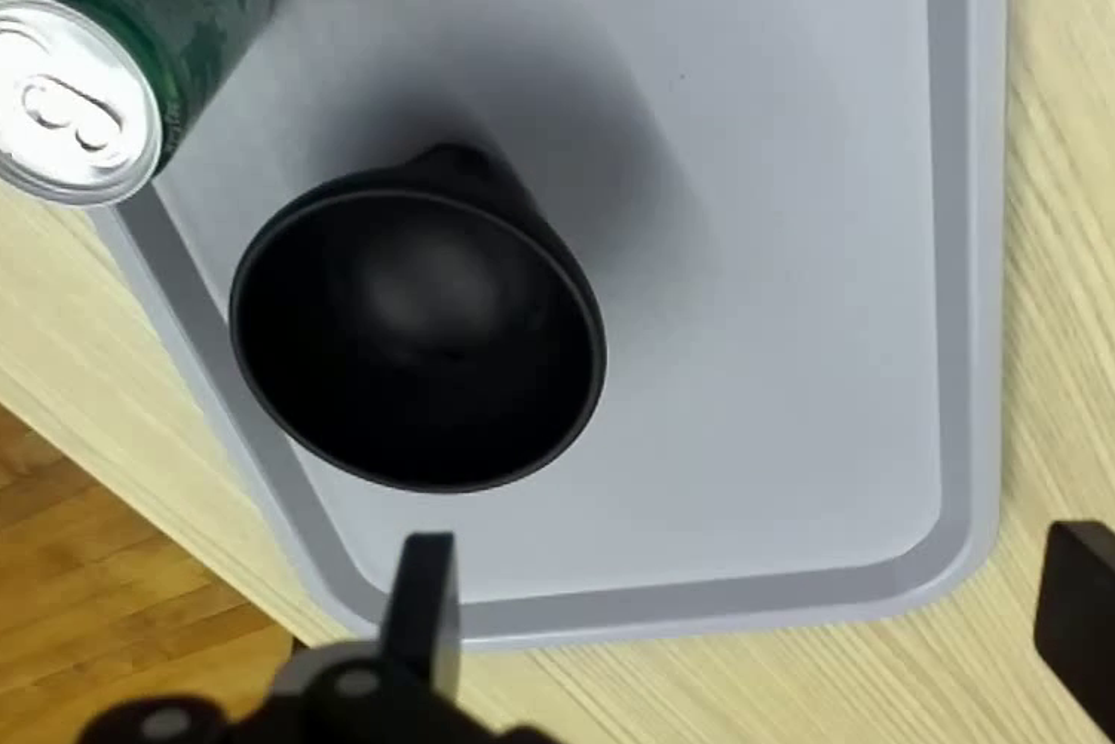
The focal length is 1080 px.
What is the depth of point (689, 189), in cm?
37.0
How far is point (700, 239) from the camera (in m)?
0.383
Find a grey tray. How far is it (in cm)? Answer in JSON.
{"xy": [731, 86], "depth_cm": 34.6}
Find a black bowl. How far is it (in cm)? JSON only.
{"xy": [420, 346], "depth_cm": 40.3}
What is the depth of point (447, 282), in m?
0.385
